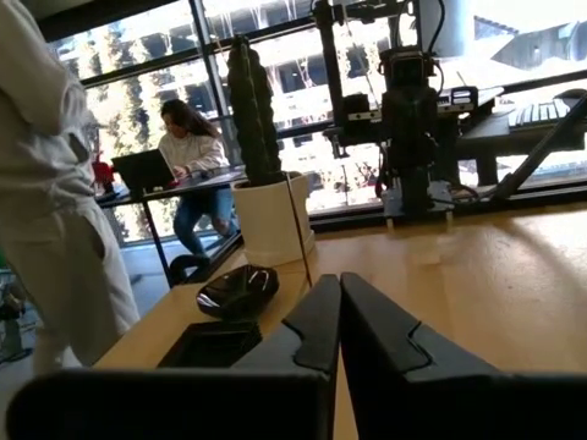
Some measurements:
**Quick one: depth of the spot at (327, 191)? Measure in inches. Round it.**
125

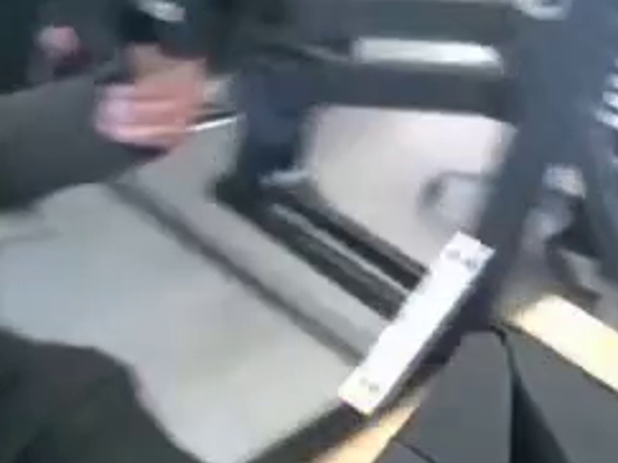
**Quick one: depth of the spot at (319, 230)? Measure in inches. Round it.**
28

